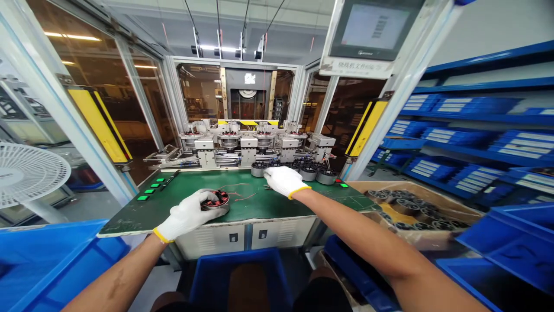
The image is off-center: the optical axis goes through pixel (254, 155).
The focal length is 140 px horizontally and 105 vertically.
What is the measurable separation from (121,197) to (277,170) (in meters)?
0.574

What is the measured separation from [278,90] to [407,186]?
145.9cm

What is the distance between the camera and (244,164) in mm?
552

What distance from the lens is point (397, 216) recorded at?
53.1 cm

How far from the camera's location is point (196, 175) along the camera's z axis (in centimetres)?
58.2

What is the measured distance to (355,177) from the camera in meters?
0.595

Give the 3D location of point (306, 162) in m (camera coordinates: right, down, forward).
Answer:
(0.221, 0.041, 0.572)

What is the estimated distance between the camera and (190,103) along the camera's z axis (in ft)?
20.352

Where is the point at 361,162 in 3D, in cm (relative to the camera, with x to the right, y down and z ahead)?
(43.3, 3.6, 54.6)

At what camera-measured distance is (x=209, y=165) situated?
0.528 m

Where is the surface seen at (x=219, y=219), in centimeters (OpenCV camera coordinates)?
(-8.6, 21.1, 34.0)

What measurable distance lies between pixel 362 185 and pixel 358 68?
1.873 feet

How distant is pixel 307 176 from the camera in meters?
0.507

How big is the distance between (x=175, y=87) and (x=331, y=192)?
3.991ft

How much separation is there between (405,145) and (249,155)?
2.462 m

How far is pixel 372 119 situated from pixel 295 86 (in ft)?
2.518

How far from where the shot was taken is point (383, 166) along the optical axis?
7.924 ft

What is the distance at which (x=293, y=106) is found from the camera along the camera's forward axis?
1.088 m
